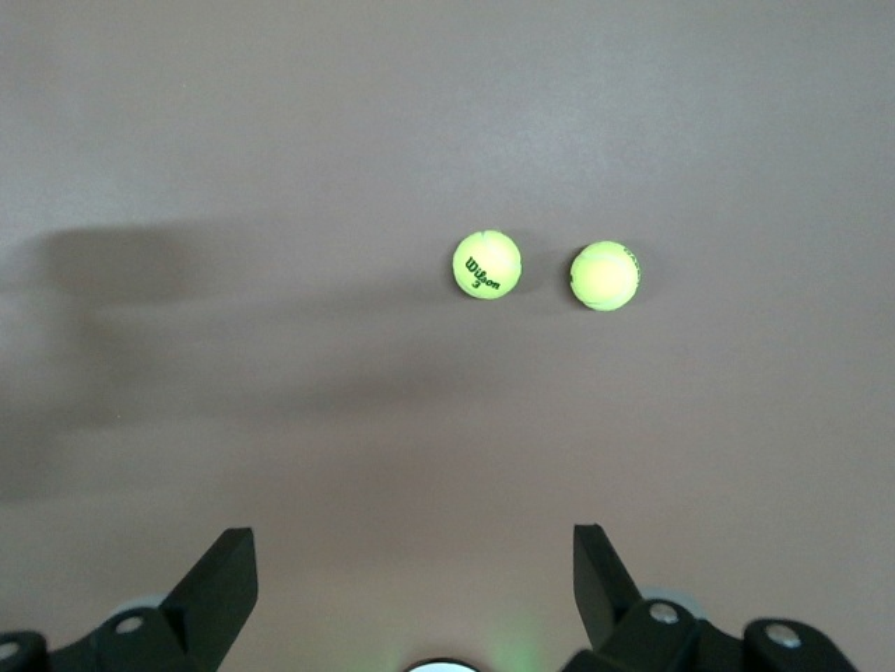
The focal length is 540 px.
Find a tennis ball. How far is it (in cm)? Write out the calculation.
Pixel: (485, 258)
Endpoints: (453, 265), (520, 265)
Size in the image = 520 − 453 = 67 px
Actual size ≈ 6.4 cm
Distance from the camera = focal length × actual size ÷ size in the image = 540 × 6.4 ÷ 67 = 51.6 cm
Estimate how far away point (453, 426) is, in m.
0.61
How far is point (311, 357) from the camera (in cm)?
60.3
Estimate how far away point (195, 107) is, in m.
0.55
